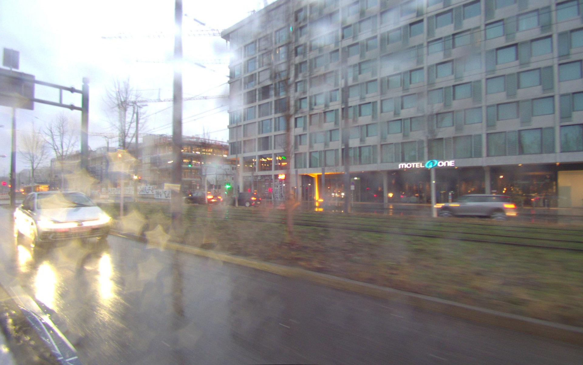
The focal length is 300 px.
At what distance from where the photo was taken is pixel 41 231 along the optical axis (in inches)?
317

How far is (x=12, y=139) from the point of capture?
3037 centimetres

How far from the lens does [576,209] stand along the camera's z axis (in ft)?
89.5

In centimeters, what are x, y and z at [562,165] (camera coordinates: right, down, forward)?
(2641, -154, 2908)

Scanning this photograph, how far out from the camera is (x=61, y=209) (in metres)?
8.53

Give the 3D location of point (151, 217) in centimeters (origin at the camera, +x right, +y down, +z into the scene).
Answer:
(-716, 182, 1602)

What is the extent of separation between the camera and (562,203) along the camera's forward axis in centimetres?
2902

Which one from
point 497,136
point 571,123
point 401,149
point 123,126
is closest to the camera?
point 123,126

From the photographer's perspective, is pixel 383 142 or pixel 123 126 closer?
pixel 123 126

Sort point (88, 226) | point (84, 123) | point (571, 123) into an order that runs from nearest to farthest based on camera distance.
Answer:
point (88, 226) < point (84, 123) < point (571, 123)

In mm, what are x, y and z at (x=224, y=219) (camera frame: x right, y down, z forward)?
(-2801, 1671, 13640)

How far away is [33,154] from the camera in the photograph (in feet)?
88.2

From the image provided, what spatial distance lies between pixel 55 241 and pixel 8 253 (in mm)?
1063

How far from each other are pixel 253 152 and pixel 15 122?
34324 millimetres

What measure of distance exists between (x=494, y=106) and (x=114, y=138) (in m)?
34.4

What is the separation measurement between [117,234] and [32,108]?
11.0m

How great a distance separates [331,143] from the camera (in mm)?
43893

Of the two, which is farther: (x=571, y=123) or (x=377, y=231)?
(x=571, y=123)

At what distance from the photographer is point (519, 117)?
29.7 metres

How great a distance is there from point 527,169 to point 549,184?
7.28ft

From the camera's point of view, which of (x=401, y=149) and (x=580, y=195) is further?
(x=401, y=149)

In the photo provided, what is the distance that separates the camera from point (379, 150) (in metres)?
38.9

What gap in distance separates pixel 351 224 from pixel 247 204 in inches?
709
